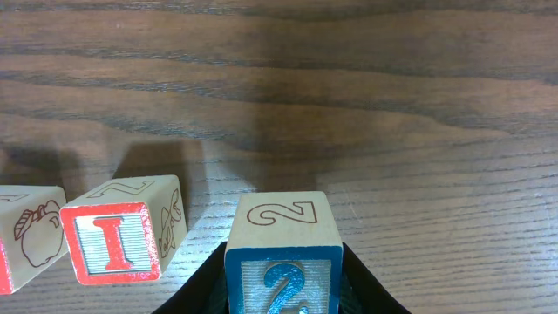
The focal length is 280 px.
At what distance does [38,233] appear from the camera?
108 mm

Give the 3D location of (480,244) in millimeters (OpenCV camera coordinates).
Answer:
(93, 41, 131)

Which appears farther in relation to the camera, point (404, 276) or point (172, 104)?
point (404, 276)

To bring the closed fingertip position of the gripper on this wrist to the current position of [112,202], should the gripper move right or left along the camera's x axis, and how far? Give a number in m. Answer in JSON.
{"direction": "left", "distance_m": 0.055}

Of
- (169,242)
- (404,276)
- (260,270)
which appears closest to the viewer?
(260,270)

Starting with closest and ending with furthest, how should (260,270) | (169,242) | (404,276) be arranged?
(260,270)
(169,242)
(404,276)

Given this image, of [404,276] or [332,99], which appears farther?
[404,276]

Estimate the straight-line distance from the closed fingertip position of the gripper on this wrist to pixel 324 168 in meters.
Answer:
0.043

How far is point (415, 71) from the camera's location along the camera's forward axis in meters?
0.112

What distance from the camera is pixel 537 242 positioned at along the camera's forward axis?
0.431 ft

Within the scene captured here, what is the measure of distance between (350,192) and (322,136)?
0.092ft

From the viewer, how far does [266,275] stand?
7.6 cm

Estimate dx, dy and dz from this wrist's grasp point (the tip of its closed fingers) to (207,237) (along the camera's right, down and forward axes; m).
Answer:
(-0.032, 0.003, 0.033)

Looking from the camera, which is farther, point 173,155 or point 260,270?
point 173,155

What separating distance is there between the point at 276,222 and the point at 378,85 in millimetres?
70

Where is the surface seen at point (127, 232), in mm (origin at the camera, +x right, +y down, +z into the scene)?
(-51, 25, 94)

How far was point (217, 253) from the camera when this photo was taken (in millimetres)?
83

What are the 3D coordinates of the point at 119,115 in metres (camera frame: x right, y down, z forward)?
(-0.066, -0.017, 0.114)

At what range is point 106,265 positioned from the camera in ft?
0.317

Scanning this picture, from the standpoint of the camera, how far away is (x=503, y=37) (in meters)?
0.110

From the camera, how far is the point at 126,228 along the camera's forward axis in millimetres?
94

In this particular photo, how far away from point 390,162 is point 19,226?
0.470 ft

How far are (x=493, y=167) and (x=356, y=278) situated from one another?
9.6 centimetres

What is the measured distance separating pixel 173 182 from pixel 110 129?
0.112ft

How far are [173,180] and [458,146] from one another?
0.396 ft

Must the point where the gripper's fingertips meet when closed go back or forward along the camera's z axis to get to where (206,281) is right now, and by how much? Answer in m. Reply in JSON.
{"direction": "back", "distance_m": 0.029}

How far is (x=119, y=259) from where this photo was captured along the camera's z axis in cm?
9.6
